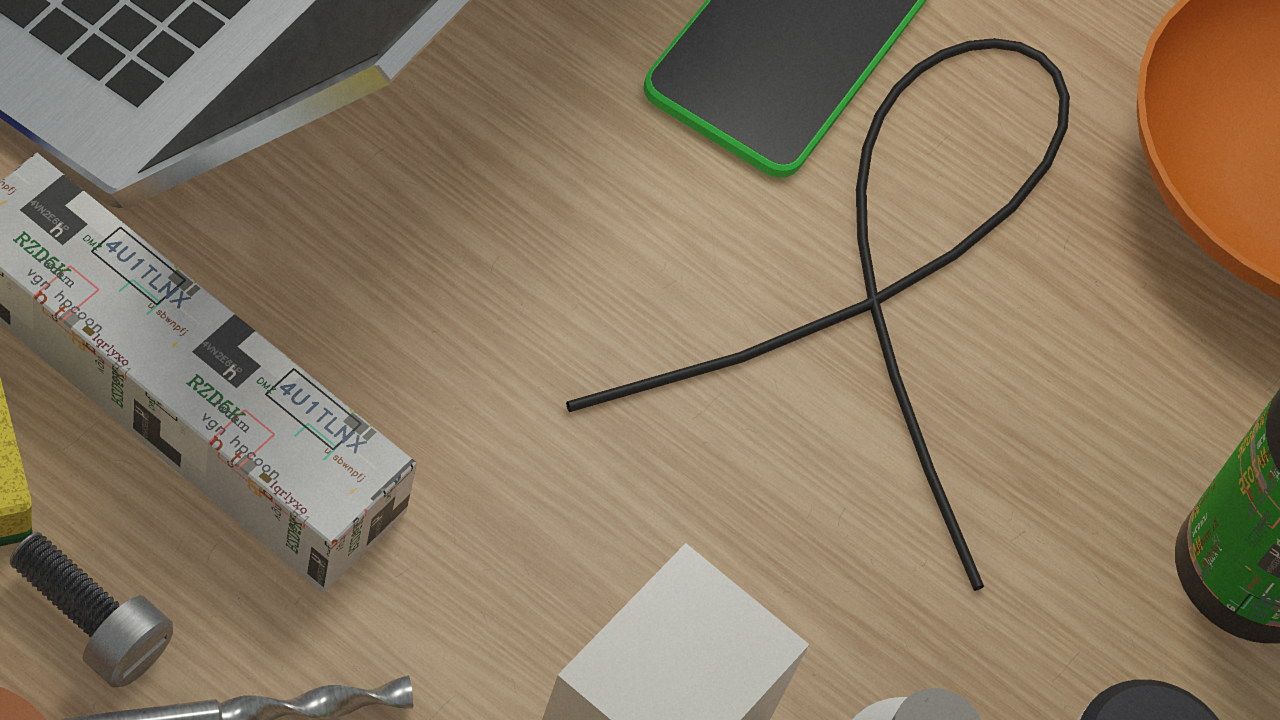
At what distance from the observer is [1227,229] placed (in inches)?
46.52

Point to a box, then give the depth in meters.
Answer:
(193, 379), 1.022 meters

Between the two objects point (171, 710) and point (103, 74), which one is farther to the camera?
point (103, 74)

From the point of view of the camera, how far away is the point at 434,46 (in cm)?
116.6

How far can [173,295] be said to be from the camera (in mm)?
1039

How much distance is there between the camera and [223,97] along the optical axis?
1.094 metres

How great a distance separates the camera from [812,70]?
118.2 cm

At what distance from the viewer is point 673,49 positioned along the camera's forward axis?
3.857 ft

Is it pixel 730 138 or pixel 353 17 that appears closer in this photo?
pixel 353 17

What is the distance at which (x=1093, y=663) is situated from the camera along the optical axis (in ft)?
3.519

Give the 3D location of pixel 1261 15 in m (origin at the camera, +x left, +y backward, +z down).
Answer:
(-0.264, -1.217, -0.146)

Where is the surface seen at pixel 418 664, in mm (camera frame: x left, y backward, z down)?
(79, -1025, 109)

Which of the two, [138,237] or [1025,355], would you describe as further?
[1025,355]

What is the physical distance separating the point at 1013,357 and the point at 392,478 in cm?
26.9

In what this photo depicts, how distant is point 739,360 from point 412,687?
0.189m

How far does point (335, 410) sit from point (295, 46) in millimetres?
145

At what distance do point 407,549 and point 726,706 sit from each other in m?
0.148

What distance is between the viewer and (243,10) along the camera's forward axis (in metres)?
1.144
